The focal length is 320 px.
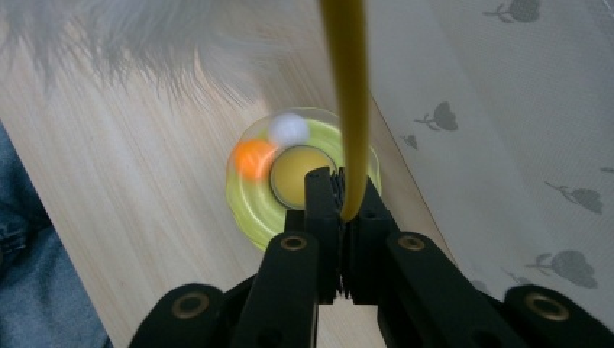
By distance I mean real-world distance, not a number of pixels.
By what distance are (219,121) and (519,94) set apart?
0.659 feet

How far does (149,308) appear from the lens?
23.5cm

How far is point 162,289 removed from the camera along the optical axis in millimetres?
237

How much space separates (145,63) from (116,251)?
0.488 feet

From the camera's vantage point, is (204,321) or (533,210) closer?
(204,321)

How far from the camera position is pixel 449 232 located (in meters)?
0.247

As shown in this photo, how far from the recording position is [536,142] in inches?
5.44

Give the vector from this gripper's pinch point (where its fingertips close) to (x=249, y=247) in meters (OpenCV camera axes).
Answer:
(-0.053, 0.051, 0.135)

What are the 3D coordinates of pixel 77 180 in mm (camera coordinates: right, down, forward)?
(-174, 5, 237)

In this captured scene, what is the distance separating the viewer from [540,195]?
14.8cm

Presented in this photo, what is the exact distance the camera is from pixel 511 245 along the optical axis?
184 millimetres

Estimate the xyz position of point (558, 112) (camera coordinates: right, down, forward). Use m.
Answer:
(0.099, -0.024, 0.123)

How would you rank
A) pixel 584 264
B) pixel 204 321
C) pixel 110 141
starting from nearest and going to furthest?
pixel 204 321
pixel 584 264
pixel 110 141

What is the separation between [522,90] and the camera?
0.133m

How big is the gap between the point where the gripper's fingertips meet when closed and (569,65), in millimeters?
97

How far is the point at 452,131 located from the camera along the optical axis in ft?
0.616

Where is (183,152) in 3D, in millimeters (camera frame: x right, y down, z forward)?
(-97, -16, 248)

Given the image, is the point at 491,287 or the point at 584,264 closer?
the point at 584,264

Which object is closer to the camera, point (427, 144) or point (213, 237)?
point (427, 144)

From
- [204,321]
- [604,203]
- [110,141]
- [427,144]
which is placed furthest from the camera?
[110,141]

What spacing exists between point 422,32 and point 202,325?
0.178m

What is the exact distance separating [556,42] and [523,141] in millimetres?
46

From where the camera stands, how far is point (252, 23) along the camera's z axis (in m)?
0.264

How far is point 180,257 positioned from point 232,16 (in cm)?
20.0

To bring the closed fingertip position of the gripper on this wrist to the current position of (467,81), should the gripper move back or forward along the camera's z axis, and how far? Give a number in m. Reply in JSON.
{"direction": "forward", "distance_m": 0.047}

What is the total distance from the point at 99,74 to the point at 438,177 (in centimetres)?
27.0

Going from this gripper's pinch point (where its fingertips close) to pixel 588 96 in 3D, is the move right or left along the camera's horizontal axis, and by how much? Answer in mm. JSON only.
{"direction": "right", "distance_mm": 92}
